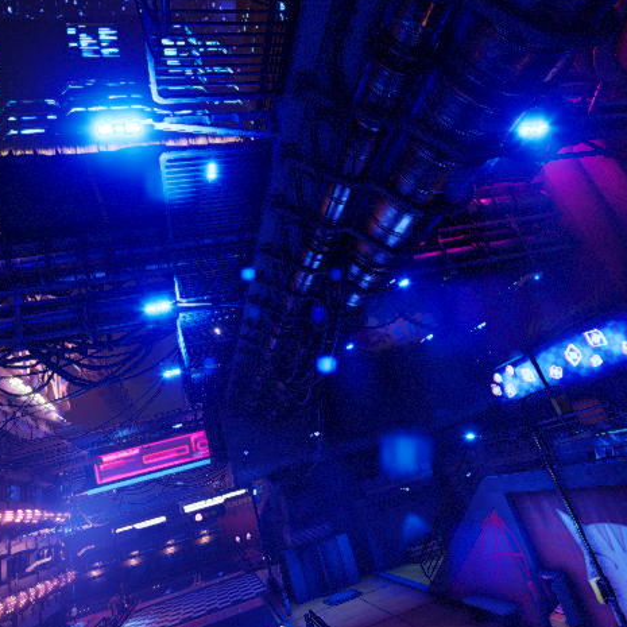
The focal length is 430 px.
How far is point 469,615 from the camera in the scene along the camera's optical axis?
16.9 meters

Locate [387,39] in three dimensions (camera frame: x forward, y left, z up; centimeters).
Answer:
(629, -104, 393)

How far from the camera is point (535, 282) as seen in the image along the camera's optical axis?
25261 mm

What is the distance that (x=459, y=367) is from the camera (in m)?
33.6

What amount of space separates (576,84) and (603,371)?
584 inches

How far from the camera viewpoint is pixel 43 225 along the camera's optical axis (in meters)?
17.8

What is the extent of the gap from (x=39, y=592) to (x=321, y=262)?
30975mm

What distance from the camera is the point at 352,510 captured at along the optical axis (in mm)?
28934

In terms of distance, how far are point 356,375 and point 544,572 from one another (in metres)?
19.8

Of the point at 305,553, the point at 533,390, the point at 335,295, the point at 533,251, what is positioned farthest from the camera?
the point at 533,390

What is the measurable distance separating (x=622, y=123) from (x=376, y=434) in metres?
22.5

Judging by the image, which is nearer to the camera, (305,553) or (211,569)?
(305,553)

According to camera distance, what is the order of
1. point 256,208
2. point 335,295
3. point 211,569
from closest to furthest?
point 256,208 → point 335,295 → point 211,569

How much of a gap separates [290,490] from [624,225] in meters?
24.6

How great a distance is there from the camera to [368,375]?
106 feet

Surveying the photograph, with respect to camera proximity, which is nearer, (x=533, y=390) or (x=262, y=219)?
(x=262, y=219)

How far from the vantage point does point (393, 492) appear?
28726 millimetres

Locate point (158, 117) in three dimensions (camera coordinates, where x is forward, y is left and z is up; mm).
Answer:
(7651, 2843, 3555)

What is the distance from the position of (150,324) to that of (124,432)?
30296mm

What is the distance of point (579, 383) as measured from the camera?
86.9 ft

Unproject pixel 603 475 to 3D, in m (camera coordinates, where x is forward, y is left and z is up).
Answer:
(10.95, -6.91, -3.89)

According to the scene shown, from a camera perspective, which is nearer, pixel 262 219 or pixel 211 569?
pixel 262 219

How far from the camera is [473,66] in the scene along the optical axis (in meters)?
6.39
